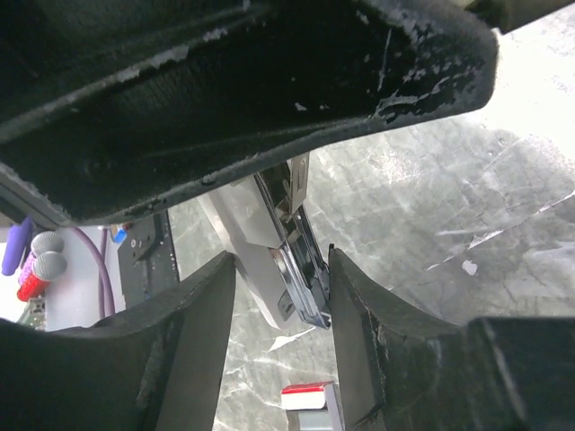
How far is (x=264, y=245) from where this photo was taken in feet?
0.41

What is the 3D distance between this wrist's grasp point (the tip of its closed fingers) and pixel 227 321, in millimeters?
35

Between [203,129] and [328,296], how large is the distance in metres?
0.10

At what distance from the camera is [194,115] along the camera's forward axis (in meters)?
0.06

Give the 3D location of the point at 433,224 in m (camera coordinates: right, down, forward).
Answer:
(0.073, 0.005, 0.185)

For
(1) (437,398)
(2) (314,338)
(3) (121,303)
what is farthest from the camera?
(3) (121,303)

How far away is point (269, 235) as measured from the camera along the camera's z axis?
12.2 cm

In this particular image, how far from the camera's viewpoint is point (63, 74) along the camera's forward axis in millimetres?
57

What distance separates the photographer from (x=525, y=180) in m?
0.16

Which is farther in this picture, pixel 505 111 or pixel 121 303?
pixel 121 303

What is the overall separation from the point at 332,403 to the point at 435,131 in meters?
0.17

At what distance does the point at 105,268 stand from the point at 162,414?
0.48 meters

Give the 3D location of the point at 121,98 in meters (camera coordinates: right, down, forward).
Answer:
(-0.030, -0.020, 0.061)

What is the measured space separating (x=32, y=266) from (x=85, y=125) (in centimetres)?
67.9

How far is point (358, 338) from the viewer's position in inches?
3.02

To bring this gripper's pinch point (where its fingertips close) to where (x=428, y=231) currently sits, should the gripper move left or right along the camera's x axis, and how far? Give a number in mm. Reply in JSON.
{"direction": "right", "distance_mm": 76}

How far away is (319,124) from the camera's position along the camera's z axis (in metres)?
0.06

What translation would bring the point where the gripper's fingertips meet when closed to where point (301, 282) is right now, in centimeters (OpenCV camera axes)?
(0.8, 0.7, -1.6)

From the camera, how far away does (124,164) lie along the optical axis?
0.232 ft

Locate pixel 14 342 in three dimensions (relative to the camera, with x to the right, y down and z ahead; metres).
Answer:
(-0.029, 0.014, 0.037)

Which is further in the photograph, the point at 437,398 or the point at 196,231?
the point at 196,231

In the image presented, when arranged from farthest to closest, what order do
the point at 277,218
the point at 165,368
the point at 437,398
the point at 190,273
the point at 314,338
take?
1. the point at 190,273
2. the point at 314,338
3. the point at 277,218
4. the point at 165,368
5. the point at 437,398

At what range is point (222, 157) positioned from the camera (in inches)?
2.65

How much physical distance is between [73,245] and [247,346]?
0.49 meters

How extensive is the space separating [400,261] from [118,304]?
0.39 meters

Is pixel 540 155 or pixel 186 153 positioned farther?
pixel 540 155

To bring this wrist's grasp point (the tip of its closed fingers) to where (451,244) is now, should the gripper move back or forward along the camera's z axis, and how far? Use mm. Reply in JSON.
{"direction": "forward", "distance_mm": 28}
